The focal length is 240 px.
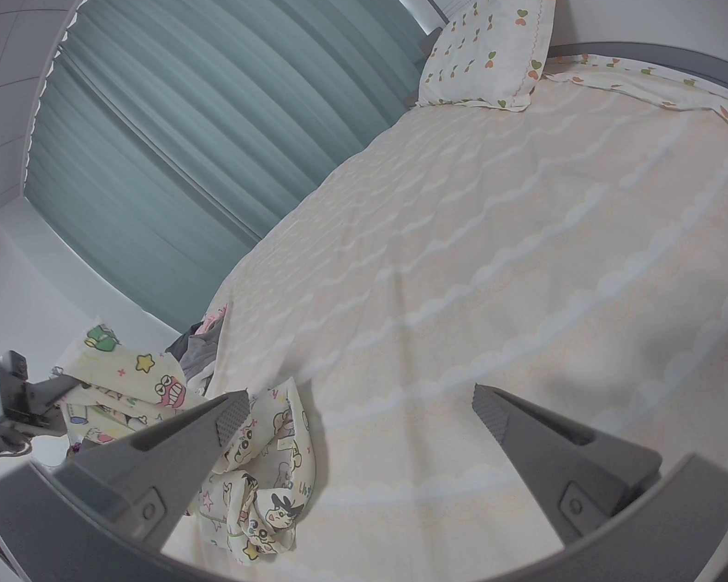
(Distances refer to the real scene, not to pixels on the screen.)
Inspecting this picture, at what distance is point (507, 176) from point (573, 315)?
0.654 ft

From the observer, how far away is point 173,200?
1335mm

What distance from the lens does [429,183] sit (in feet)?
1.26

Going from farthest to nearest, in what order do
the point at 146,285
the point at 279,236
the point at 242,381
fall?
the point at 146,285, the point at 279,236, the point at 242,381

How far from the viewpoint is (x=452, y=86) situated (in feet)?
1.75

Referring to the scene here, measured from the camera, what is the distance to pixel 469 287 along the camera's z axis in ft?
0.71

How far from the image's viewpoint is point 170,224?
144.9cm

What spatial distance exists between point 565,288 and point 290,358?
0.35 metres

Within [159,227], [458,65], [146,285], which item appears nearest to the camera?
[458,65]

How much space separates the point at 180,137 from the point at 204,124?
19.7cm

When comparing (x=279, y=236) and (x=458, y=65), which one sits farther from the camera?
(x=279, y=236)

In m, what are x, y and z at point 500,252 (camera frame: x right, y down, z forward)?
(0.131, -0.035, 0.209)

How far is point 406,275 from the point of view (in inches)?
11.17

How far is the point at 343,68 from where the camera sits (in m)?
1.00

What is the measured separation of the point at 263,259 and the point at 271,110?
2.997ft

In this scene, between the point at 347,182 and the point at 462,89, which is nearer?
the point at 462,89

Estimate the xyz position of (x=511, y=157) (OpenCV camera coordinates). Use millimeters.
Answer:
(203, -177, 265)

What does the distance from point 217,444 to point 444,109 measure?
2.897 feet

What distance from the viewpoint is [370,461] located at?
0.18m

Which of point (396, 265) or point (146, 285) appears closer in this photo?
point (396, 265)

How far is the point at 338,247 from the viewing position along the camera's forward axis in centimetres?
47.1

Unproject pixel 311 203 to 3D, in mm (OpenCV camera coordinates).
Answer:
(-232, -382, 994)

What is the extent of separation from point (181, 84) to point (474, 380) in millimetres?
1873
